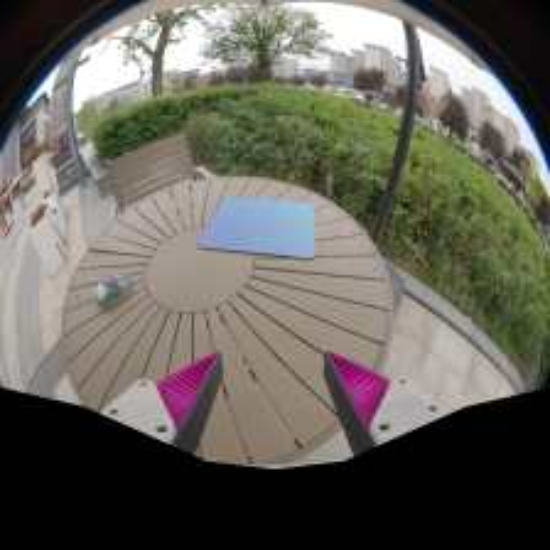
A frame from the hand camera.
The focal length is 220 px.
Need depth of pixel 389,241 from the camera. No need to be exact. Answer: 5 feet
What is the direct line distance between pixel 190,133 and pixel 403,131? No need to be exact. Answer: 9 feet
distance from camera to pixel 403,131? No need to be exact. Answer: 2 feet
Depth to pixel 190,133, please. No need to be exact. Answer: 8 feet
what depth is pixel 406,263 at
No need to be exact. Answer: 5 feet
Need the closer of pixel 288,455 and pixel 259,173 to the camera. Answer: pixel 288,455
